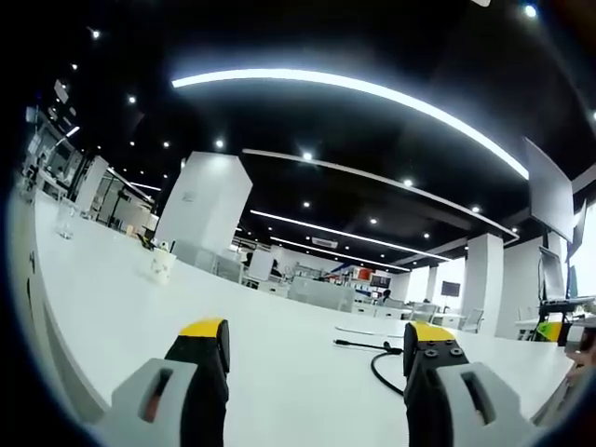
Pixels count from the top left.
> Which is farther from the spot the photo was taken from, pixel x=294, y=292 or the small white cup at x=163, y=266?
Pixel x=294, y=292 is deeper.
